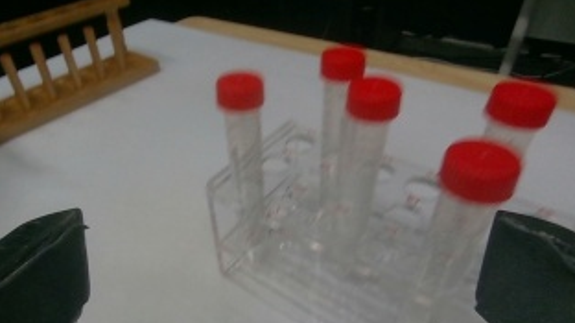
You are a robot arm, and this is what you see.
breadth of the red screw cap located at (240, 85) (centimetres): 1.9
lens-to-red screw cap located at (240, 85) distance (centimetres): 16.6
